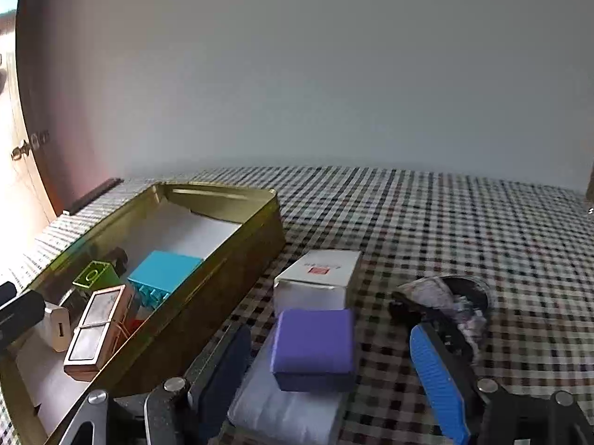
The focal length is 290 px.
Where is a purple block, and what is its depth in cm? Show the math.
Location: (314, 346)
Edge pixels: (272, 351), (355, 350)
Size in pixels = √((355 - 272)² + (351 - 350)²) = 83 px
True size ≈ 3.8 cm
Depth = focal length × true size / size in pixels = 290 × 3.8 / 83 = 13.3 cm
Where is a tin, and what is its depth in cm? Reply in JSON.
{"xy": [214, 299], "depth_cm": 18.3}
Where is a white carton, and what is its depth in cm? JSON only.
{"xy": [319, 281], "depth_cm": 15.4}
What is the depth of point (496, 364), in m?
0.15
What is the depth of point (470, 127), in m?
0.34
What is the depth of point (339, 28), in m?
0.31
